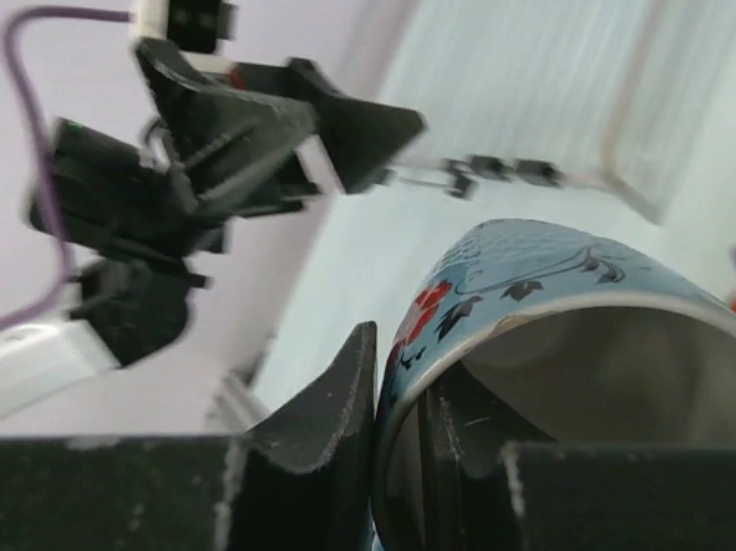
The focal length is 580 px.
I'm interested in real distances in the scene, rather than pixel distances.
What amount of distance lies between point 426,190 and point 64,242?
1.265ft

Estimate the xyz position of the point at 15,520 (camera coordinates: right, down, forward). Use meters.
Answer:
(-0.019, 0.014, 0.033)

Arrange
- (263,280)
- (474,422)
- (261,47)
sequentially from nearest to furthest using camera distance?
(474,422) → (261,47) → (263,280)

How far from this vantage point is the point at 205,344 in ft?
2.730

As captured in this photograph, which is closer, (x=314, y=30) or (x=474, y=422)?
(x=474, y=422)

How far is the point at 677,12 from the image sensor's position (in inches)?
18.17

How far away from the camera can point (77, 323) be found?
392 millimetres

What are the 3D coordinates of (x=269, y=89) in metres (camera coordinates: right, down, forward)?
(-0.064, -0.122, 0.379)

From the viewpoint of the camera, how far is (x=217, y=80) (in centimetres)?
35.2

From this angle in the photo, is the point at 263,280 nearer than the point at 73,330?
No

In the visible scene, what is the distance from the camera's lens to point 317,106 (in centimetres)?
37.4

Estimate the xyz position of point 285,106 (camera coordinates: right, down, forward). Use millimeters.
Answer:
(-38, -78, 268)

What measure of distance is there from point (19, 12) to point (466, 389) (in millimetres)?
696

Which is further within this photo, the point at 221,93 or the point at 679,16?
the point at 679,16

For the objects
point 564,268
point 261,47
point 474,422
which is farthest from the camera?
point 261,47

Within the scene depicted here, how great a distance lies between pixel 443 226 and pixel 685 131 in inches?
9.96

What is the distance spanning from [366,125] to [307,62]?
0.087 meters

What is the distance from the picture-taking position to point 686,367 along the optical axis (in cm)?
13.6

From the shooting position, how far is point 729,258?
0.371 metres

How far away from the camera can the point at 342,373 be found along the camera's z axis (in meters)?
0.108

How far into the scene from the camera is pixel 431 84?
712mm

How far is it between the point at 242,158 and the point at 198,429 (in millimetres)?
669

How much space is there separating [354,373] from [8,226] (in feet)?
2.289
